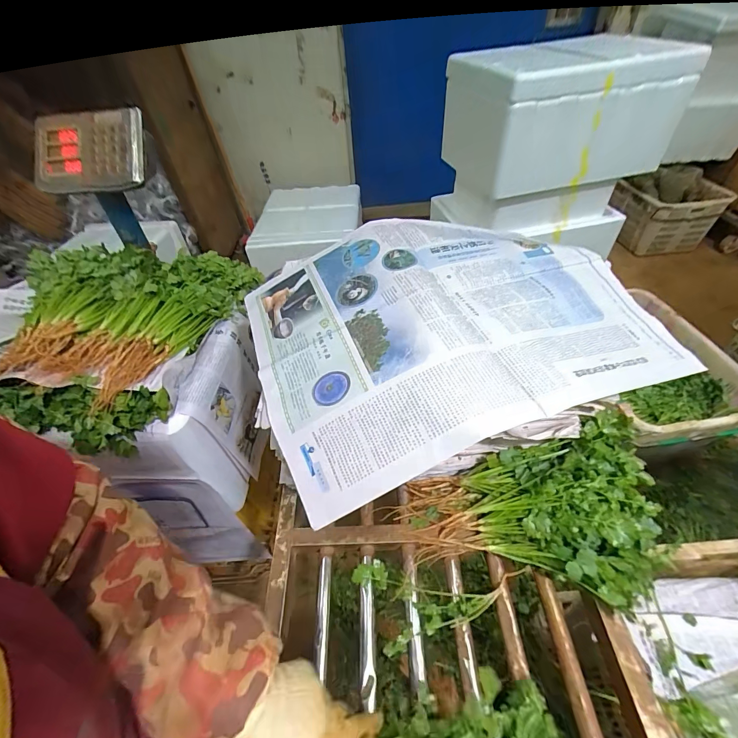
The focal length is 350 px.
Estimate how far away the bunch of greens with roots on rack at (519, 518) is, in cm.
46.6
